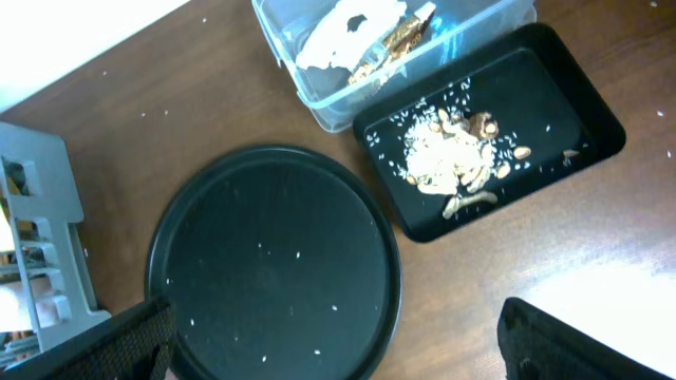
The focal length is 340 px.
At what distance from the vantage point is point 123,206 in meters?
0.545

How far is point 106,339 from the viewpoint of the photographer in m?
0.068

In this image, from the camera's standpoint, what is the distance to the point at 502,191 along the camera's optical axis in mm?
424

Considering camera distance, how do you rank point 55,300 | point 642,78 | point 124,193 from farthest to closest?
point 124,193 → point 55,300 → point 642,78

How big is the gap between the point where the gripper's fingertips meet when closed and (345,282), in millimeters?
363

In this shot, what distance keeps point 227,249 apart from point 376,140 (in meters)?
0.261

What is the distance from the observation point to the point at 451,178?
17.16 inches

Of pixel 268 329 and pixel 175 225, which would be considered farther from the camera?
pixel 175 225

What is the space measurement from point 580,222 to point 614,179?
2.54 inches

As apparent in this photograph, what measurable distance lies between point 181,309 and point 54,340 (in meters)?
0.148

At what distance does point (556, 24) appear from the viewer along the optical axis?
448mm

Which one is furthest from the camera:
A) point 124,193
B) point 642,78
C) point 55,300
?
point 124,193

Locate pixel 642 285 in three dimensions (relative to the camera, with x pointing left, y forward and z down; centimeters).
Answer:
(-34.5, 38.1, 10.8)

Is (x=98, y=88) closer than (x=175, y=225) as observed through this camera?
No

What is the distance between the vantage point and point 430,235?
432 mm

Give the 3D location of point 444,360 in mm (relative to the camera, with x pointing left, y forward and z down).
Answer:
(-132, 411, 207)

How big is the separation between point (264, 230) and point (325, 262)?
99 millimetres

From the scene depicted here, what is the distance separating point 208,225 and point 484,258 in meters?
0.381

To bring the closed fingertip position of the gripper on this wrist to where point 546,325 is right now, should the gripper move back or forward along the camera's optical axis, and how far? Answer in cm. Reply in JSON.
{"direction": "back", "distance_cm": 2.0}

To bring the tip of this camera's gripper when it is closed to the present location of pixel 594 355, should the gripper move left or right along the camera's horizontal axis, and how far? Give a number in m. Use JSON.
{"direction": "right", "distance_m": 0.048}

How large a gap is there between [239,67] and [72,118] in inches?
12.73

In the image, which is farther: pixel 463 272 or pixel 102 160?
pixel 102 160

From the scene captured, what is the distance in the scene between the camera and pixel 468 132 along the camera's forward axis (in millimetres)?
438

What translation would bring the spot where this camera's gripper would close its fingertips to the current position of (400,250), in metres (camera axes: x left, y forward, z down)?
(-0.085, 0.348, 0.045)

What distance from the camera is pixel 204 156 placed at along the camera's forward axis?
0.528 m

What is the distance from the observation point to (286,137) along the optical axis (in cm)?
50.2

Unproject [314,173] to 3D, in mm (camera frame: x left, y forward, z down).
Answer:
(29, 481, -22)
